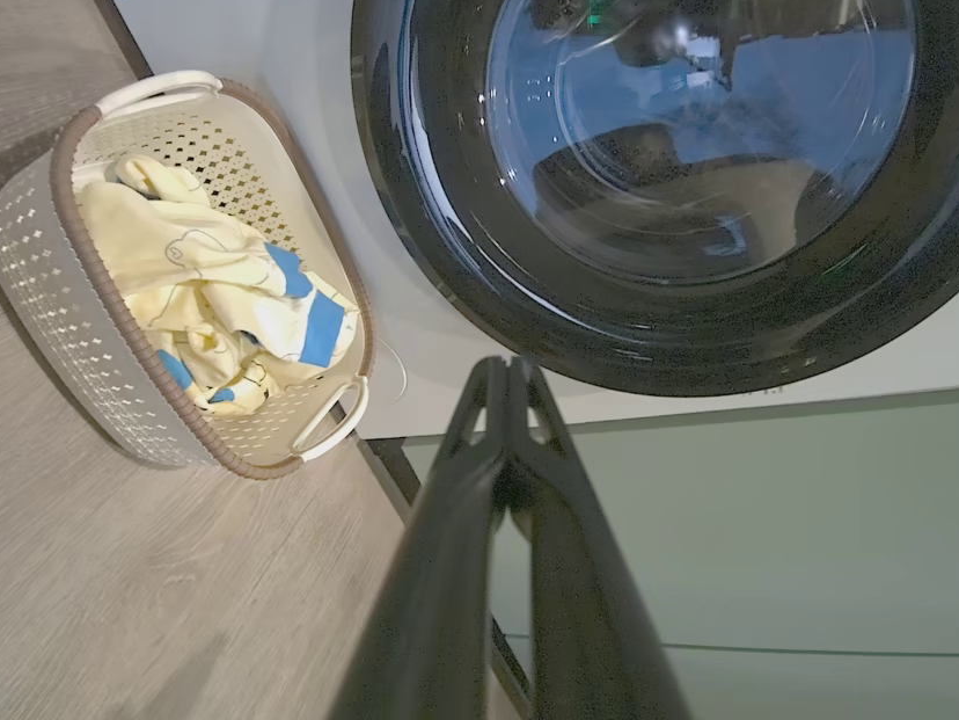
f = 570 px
- In terms of the image's left and right, which way does the white washing machine at (770, 144) go to reach the basket at (189, 118)?
= left
- is a 500 millimeters opening between the fingers wide enough for the basket at (189, 118)?
= yep
- Getting the garment at (246, 321) to the white washing machine at (770, 144) means moving it which way on screen, right or left?
= right
- From the white washing machine at (770, 144), is the garment at (246, 321) down or up in the frame?
= down
